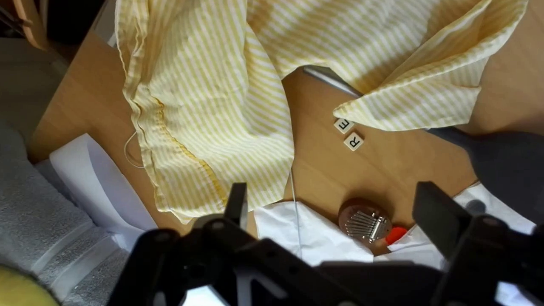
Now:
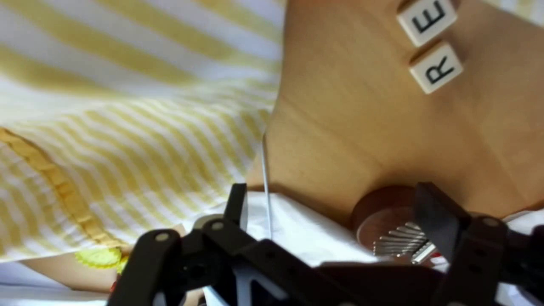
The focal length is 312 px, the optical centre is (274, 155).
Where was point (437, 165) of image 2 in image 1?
[371, 186]
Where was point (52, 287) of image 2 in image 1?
hidden
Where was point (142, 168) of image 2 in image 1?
[245, 180]
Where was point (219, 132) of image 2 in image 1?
[274, 166]
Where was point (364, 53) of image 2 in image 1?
[326, 137]
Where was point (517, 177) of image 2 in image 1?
[413, 192]
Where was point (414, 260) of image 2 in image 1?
[369, 237]
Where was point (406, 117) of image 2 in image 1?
[349, 162]
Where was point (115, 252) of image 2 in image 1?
hidden
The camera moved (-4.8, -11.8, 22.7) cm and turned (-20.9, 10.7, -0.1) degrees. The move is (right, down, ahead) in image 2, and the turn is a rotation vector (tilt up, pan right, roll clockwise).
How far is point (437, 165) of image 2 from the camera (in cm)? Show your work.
In image 1: (371, 186)
Lens distortion: small
Corrected for the turn = (371, 186) rotated by (20.9, -10.7, 0.1) degrees = (311, 71)
Shift in x = 311 − 437 = -126 px
Pixels from centre = 311 − 274 = 37 px
Depth = (focal length × move right − pixels from centre × move ahead) / shift = (312 × (-4.8) − 37 × 22.7) / (-126) = (-1497.6 − 839.9) / (-126) = -2337.5 / (-126) = 18.6 cm
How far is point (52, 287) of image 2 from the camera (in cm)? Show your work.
In image 1: hidden, so can't triangulate
Depth ≈ 26.5 cm
